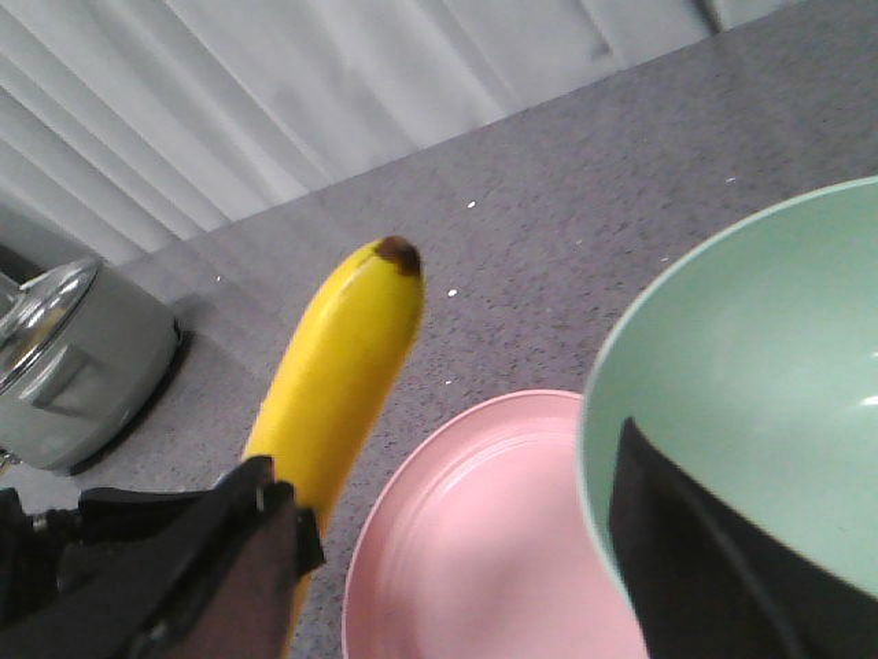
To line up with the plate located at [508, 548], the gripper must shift right.
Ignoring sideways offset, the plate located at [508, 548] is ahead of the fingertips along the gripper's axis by 0.202m.
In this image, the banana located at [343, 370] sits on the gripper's left.
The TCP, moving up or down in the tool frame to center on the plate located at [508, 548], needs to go 0.177m down.
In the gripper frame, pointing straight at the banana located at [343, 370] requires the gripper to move down.
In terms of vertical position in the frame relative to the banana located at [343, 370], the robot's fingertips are further down.
